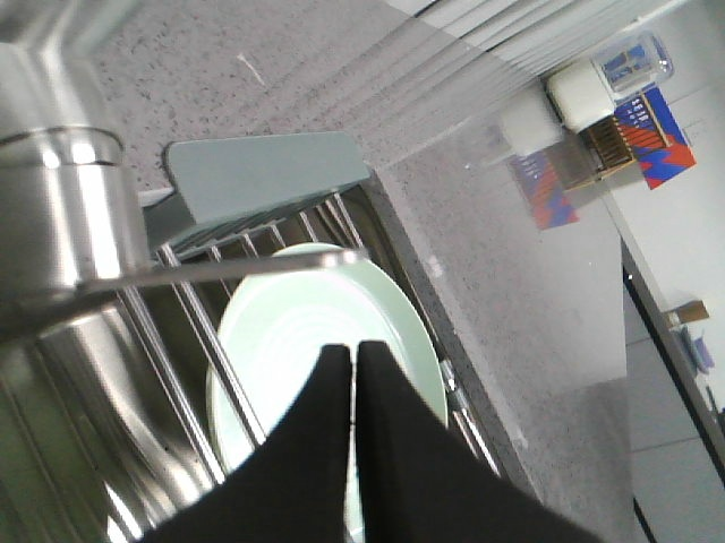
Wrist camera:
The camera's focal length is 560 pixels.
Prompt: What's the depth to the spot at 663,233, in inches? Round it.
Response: Approximately 88 in.

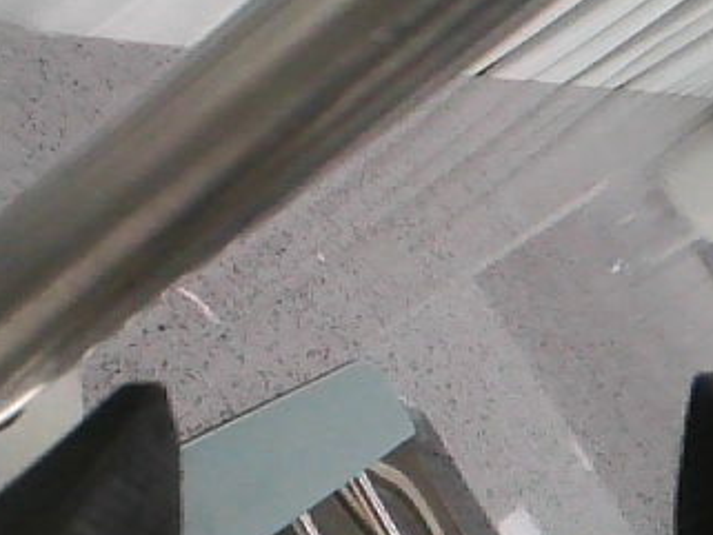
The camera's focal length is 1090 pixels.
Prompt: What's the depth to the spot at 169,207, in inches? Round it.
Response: Approximately 6 in.

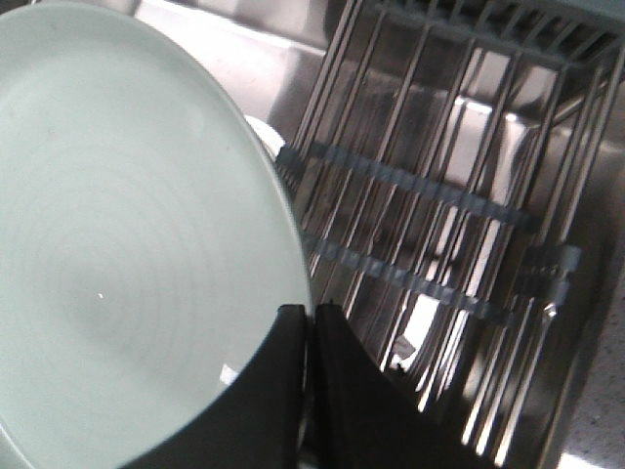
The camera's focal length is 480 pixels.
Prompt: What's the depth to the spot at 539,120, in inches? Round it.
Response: Approximately 14 in.

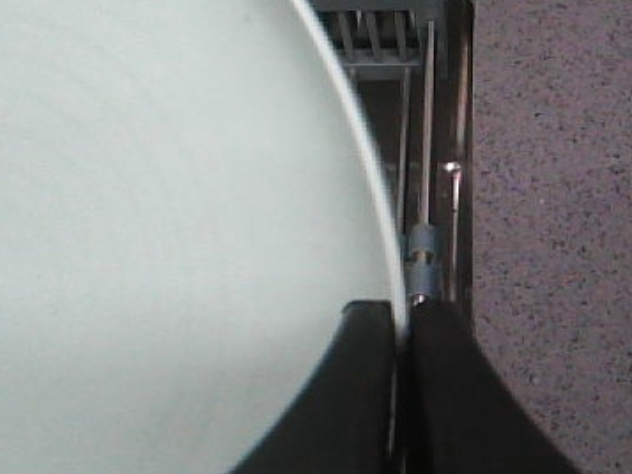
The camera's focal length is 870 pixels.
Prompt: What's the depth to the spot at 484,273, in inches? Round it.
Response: Approximately 16 in.

